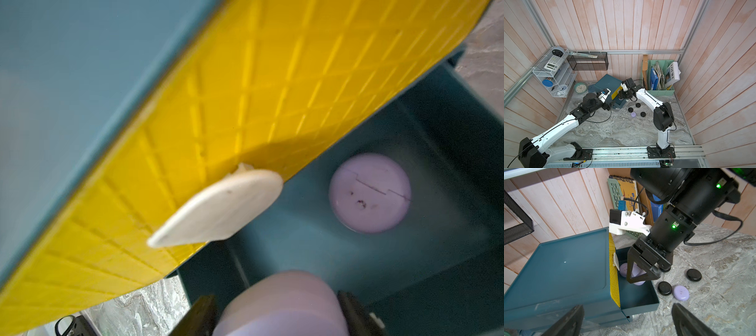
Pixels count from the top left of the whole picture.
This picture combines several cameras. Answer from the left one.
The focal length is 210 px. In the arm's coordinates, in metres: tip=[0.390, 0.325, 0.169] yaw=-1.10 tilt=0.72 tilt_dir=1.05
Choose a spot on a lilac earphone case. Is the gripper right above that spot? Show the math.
Lilac earphone case: pixel (277, 324)
Where the gripper would land: (278, 304)
Offset right in the picture ≈ 0.013 m
Offset up in the picture ≈ 0.007 m (as if seen from straight overhead; perspective puts the point's pixel below the landing spot)
Picture right, in the arm's axes = (cos(yaw), sin(yaw)) = (cos(-1.10), sin(-1.10)) = (0.454, -0.891)
Picture up, in the arm's axes = (-sin(yaw), cos(yaw)) = (0.891, 0.454)
Move = offset right * picture right + offset up * picture up = 0.013 * (0.454, -0.891) + 0.007 * (0.891, 0.454) = (0.012, -0.008) m
Goal = tip + move = (0.390, 0.325) + (0.012, -0.008) = (0.402, 0.317) m
Distance to move = sqrt(0.012^2 + (-0.008)^2) = 0.014 m
Lined up (within 0.02 m)? 0.014 < 0.02, so yes
